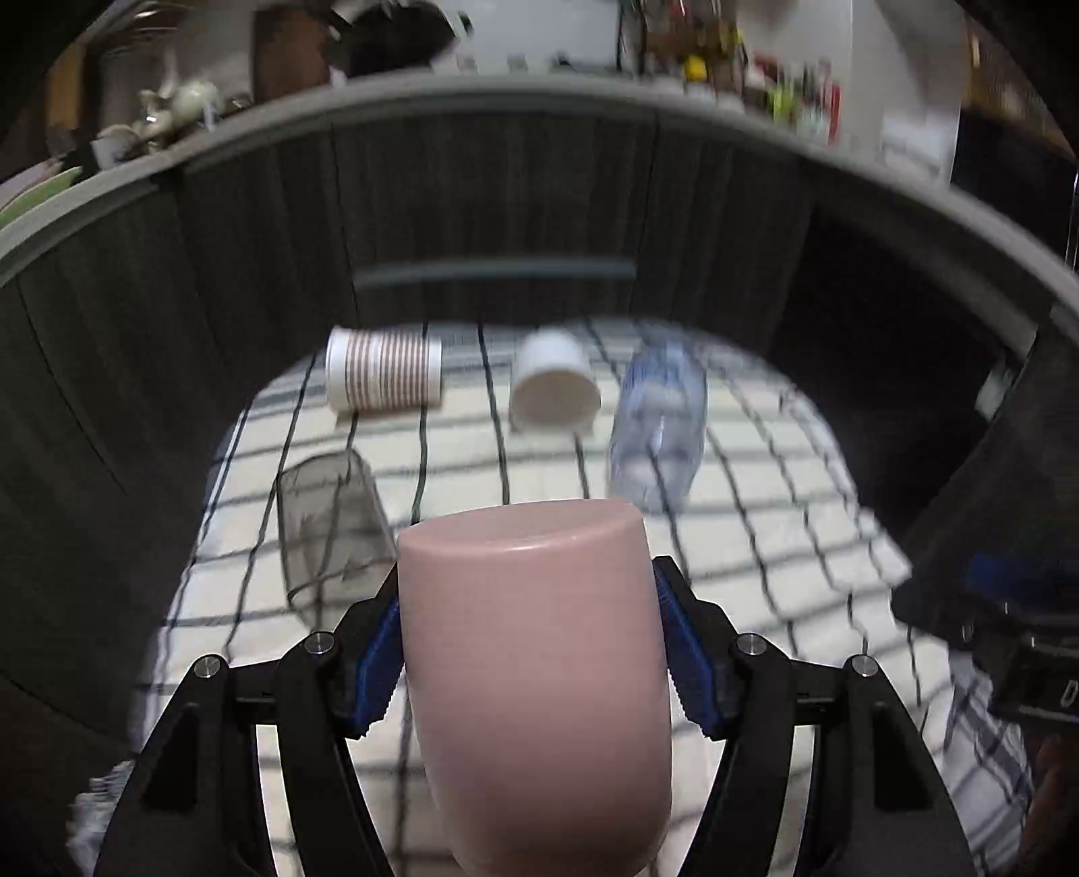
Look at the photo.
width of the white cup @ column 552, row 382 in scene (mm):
61
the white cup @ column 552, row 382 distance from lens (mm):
293
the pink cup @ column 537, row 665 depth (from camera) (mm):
68
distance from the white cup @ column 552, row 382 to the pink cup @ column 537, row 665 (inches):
9.6
